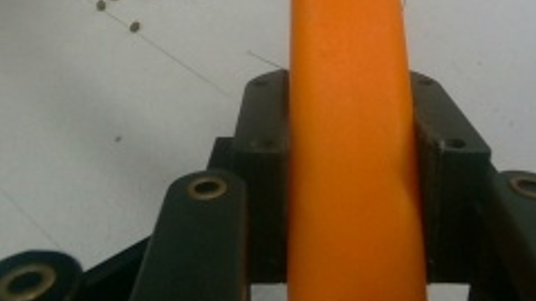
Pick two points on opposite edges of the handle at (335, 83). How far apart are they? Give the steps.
Actual size ≈ 2.2 cm
Endpoints: (290, 83), (409, 83)
Size in pixels = 409 − 290 = 119 px
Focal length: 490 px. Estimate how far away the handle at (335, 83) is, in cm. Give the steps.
Depth = focal length × actual size / size in pixels = 490 × 2.2 / 119 = 9.1 cm
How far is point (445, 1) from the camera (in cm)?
27.6
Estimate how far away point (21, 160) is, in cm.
20.1
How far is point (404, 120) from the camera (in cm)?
8.7
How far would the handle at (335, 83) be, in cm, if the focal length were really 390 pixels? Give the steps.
Depth = focal length × actual size / size in pixels = 390 × 2.2 / 119 = 7.2 cm
